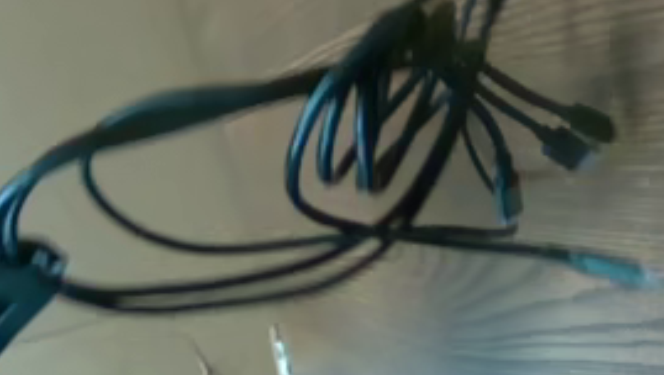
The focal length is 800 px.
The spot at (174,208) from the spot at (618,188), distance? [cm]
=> That's roughly 73.8 centimetres.
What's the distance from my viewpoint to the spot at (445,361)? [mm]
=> Its depth is about 581 millimetres.
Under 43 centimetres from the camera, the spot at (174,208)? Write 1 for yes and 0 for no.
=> 0
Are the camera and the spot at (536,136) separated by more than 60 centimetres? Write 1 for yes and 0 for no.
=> 0
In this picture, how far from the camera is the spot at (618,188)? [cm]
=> I'd say 35.9 centimetres.
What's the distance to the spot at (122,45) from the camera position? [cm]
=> Roughly 100.3 centimetres.
